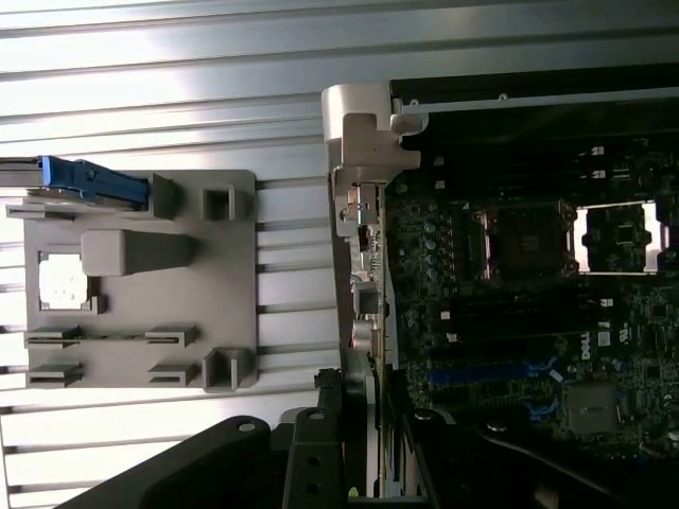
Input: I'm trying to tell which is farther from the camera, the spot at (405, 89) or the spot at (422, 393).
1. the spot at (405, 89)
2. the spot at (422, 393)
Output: 2
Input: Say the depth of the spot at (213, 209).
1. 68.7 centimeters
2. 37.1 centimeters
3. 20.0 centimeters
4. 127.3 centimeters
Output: 2
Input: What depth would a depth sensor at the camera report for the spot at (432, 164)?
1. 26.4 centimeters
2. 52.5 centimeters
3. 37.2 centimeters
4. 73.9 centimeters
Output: 3
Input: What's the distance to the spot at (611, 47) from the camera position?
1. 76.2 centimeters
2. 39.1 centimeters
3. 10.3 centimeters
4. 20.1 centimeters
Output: 2
